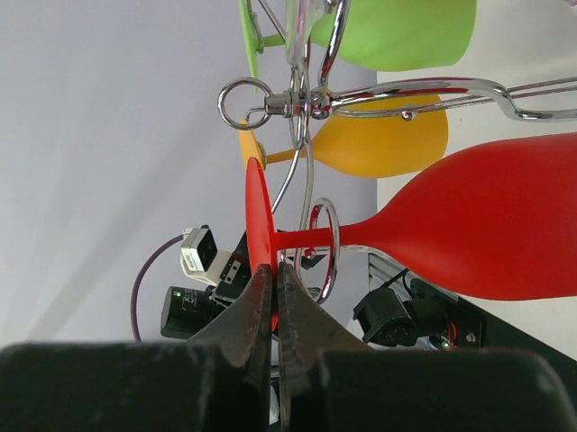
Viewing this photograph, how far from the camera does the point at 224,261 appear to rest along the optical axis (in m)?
0.493

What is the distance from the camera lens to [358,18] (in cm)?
29.0

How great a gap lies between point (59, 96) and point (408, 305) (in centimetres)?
76.0

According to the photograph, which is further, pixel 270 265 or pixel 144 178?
pixel 144 178

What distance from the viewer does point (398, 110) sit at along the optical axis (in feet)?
0.946

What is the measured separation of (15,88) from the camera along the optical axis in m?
0.729

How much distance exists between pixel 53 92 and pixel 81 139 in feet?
0.325

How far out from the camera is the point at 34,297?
0.819 metres

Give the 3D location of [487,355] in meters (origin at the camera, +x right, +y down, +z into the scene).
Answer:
(0.017, 0.012, 0.033)

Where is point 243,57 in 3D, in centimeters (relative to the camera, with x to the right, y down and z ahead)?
(-9.3, -33.0, 80.6)

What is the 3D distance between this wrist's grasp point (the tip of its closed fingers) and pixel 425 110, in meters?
0.214

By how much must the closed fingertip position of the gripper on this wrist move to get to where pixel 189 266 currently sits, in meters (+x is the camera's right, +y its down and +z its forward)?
(-0.117, 0.044, 0.327)

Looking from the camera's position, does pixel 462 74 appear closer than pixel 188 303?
No

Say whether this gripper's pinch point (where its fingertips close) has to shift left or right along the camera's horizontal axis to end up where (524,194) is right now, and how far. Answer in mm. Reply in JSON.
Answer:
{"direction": "right", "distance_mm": 90}

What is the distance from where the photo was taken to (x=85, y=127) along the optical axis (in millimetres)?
770

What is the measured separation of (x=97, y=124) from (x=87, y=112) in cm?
2.8

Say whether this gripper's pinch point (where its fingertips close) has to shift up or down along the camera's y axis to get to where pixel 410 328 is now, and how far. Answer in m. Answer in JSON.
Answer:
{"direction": "down", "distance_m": 0.161}

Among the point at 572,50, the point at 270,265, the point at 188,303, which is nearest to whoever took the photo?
the point at 270,265

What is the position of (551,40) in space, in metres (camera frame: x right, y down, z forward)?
(0.286, -0.192, 0.427)

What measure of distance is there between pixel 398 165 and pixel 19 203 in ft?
2.548

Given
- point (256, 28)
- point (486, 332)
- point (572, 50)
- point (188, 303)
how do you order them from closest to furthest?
point (256, 28) < point (572, 50) < point (188, 303) < point (486, 332)

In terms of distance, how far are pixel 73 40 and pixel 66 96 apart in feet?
0.347

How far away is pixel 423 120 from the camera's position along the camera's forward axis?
0.320m

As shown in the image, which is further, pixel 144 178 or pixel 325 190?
pixel 325 190

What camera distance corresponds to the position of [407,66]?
0.315m

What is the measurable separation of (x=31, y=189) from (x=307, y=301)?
0.859m

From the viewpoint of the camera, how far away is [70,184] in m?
0.787
